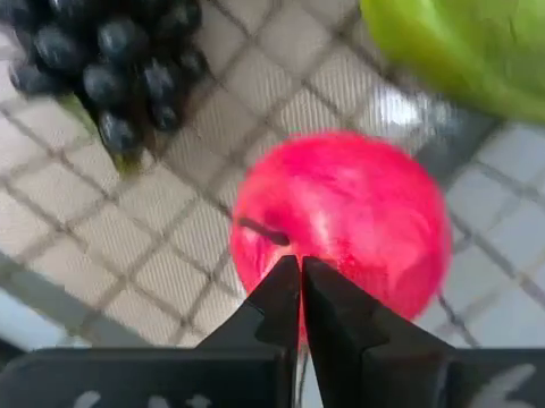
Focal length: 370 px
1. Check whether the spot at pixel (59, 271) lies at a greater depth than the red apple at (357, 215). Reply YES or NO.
YES
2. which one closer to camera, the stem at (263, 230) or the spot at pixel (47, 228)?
stem at (263, 230)
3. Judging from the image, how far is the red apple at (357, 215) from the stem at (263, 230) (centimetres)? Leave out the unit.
3.0
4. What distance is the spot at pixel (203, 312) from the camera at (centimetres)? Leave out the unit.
21.3
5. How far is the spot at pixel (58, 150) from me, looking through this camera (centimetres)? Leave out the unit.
19.1
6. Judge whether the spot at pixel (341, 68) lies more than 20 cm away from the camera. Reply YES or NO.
NO
